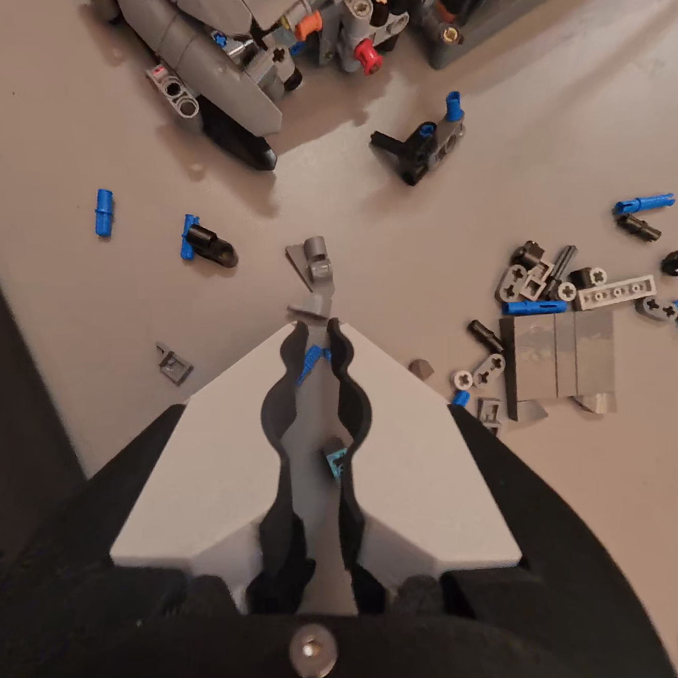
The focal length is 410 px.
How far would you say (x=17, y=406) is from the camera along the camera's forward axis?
0.130 meters

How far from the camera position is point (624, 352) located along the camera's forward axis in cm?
17.5

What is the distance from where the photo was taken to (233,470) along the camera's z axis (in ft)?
0.246

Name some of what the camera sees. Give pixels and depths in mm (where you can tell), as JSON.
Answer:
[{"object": "blue pin", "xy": [312, 362]}, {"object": "grey tile block", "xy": [563, 356], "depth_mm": 162}]

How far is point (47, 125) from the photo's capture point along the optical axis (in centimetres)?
15.0

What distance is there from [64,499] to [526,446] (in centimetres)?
17.0

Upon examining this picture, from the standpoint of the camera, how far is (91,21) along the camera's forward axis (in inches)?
6.13

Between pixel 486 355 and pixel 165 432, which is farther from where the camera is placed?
pixel 486 355

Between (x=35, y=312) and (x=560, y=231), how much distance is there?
20.3 cm

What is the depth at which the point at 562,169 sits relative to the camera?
0.178 m

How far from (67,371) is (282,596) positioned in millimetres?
114

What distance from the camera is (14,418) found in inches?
5.02

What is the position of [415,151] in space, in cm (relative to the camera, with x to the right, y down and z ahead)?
(2.6, -6.5, 15.2)

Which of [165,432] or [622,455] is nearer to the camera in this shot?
[165,432]

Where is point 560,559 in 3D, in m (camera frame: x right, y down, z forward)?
(0.034, 0.034, 0.063)

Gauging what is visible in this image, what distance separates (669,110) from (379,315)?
0.150 metres

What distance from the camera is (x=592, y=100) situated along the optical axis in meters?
0.182
